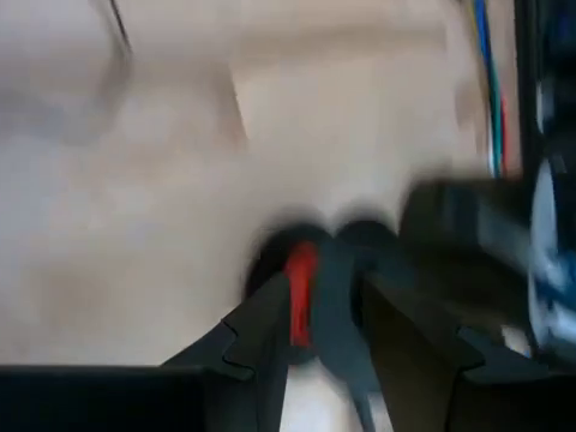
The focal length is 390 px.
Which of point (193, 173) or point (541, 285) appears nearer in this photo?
point (193, 173)

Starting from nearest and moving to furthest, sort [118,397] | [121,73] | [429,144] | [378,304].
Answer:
[118,397] → [378,304] → [121,73] → [429,144]

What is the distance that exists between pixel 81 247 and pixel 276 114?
9.0 cm

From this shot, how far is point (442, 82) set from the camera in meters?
0.304

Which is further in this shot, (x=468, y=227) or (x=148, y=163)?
(x=468, y=227)

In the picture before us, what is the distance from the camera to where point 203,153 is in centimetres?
12.9

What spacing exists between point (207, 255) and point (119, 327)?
0.036 meters

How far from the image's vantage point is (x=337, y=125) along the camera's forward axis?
0.192 meters

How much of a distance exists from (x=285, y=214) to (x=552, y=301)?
166 millimetres

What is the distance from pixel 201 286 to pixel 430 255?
16.0 centimetres

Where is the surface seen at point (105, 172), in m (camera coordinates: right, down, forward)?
(-0.049, -0.012, 0.104)

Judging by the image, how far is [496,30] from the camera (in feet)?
1.439

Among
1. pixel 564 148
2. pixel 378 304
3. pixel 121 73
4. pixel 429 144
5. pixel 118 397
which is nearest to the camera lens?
pixel 118 397

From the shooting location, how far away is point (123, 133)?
107 millimetres

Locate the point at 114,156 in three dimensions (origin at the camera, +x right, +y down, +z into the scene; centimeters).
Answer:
(-4.8, -1.6, 10.6)

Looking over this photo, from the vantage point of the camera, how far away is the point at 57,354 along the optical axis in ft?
0.313

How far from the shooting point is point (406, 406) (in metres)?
0.074

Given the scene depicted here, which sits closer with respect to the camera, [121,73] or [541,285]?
[121,73]

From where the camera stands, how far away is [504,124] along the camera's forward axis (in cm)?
48.1

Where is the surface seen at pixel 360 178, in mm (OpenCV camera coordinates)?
(39, -20, 210)

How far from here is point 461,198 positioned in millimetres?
236

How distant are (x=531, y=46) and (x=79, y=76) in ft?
1.982
